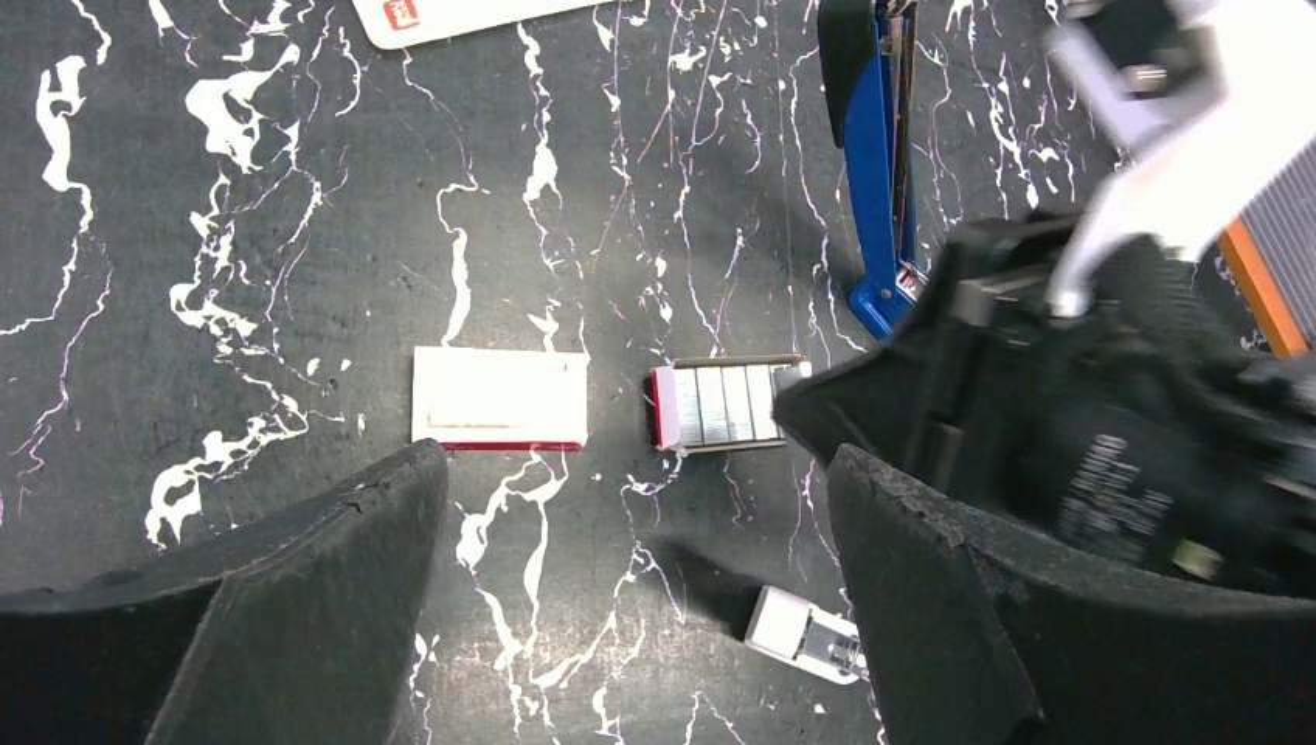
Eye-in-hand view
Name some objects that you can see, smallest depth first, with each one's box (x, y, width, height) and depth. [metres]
1. blue stapler: [818, 0, 108, 338]; 0.243 m
2. white rectangular box: [411, 346, 177, 103]; 0.261 m
3. small box of staples: [652, 354, 160, 101]; 0.305 m
4. orange-edged gray object: [1220, 144, 96, 213]; 0.466 m

